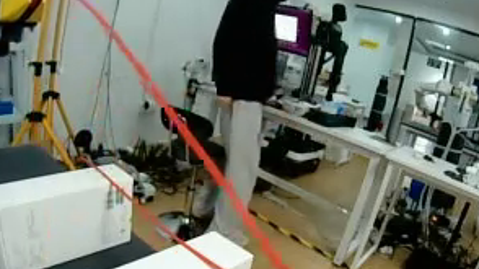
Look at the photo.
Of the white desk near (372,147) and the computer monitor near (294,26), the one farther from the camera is the computer monitor.
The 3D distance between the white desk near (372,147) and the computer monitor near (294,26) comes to 43.1 inches.
